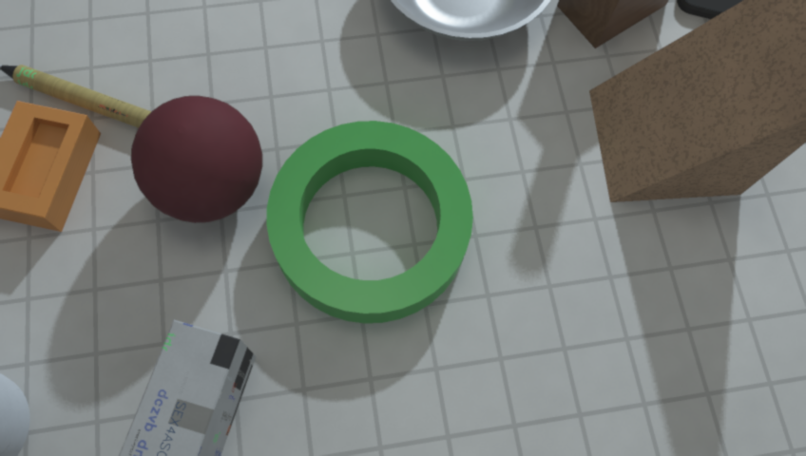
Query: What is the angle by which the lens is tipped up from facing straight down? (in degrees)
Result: 20 deg
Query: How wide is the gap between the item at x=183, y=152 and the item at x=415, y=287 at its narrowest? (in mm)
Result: 7 mm
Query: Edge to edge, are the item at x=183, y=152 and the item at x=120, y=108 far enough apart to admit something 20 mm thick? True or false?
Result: False
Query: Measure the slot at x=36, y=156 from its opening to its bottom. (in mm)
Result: 7 mm
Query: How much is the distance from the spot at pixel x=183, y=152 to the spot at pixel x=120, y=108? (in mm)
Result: 94 mm
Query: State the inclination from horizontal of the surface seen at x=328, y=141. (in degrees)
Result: 0 deg
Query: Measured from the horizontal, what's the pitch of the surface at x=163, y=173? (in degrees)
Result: 39 deg
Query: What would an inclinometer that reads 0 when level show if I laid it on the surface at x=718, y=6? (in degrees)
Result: 1 deg
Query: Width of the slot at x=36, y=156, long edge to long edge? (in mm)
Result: 20 mm
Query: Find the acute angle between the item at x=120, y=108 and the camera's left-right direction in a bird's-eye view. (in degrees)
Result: 21 deg
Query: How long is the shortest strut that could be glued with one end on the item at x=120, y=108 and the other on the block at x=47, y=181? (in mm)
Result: 9 mm
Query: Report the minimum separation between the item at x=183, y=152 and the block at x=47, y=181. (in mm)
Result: 40 mm
